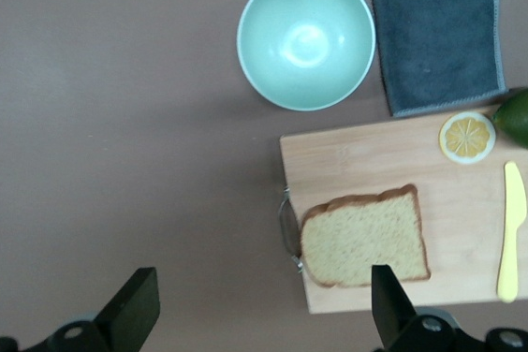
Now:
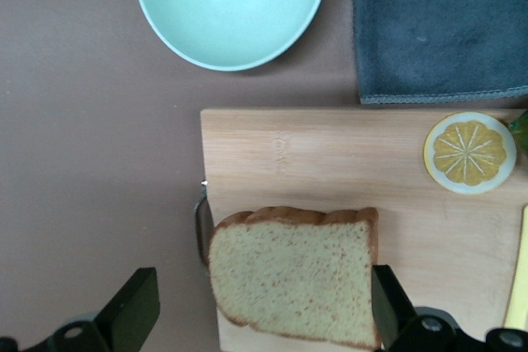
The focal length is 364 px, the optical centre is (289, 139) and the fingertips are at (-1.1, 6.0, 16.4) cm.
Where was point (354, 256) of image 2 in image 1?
[405, 218]
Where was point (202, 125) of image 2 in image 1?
[282, 149]
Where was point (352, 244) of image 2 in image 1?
[404, 210]
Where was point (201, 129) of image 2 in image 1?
[282, 152]
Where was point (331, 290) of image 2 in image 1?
[393, 245]
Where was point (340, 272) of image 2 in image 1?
[397, 231]
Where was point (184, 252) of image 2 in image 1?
[271, 245]
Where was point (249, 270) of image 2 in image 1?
[333, 244]
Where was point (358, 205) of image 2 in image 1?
[400, 184]
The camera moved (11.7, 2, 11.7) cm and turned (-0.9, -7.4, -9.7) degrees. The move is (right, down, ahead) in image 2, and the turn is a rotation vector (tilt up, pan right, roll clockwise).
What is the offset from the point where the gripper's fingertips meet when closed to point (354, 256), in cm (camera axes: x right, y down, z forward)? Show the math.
In image 1: (405, 218)
Lens distortion: small
Without the rotation = (405, 218) rotated by (0.9, 7.4, 9.7) degrees = (443, 239)
Disparity in x = 443 - 354 = 89 px
Pixels from centre = 443 - 289 = 154 px
Depth = (focal length × move right - pixels from centre × move ahead) / disparity = (364 × 11.7 - 154 × 11.7) / 89 = (4258.8 - 1801.8) / 89 = 2457 / 89 = 27.6 cm
Right of the camera = (x - centre x) × depth / focal length = (354 - 289) × 27.6 / 364 = 4.9 cm
Down from the camera = (y - centre y) × depth / focal length = (256 - 139) × 27.6 / 364 = 8.9 cm
Offset = (right, down, depth) - fingertips = (4.9, 8.9, 27.6) - (-1.1, 6.0, 16.4) = (6.0, 2.9, 11.2) cm
Would the fingertips close on that exact spot? no
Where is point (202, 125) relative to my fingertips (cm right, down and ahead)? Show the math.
In image 1: (282, 149)
Lens distortion: small
Without the rotation = (282, 149) rotated by (0.9, 7.4, 9.7) degrees = (328, 146)
Disparity in x = 328 - 202 = 126 px
Pixels from centre = 328 - 289 = 39 px
Depth = (focal length × move right - pixels from centre × move ahead) / disparity = (364 × 11.7 - 39 × 11.7) / 126 = (4258.8 - 456.3) / 126 = 3802.5 / 126 = 30.2 cm
Right of the camera = (x - centre x) × depth / focal length = (202 - 289) × 30.2 / 364 = -7.2 cm
Down from the camera = (y - centre y) × depth / focal length = (125 - 139) × 30.2 / 364 = -1.2 cm
Offset = (right, down, depth) - fingertips = (-7.2, -1.2, 30.2) - (-1.1, 6.0, 16.4) = (-6.1, -7.2, 13.8) cm
Would the fingertips close on that exact spot? no
